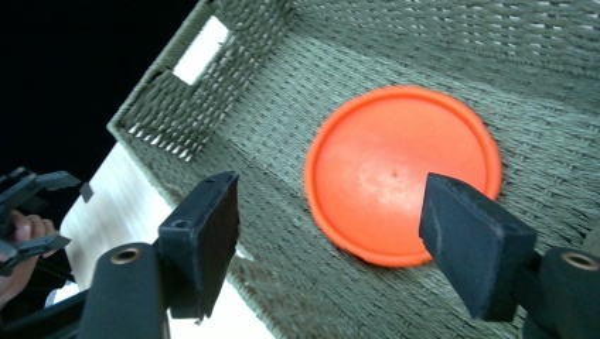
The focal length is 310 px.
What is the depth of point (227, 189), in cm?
8.9
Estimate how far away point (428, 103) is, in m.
0.261
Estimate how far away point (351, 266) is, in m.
0.255
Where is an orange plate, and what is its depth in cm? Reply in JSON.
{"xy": [402, 133], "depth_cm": 26.6}
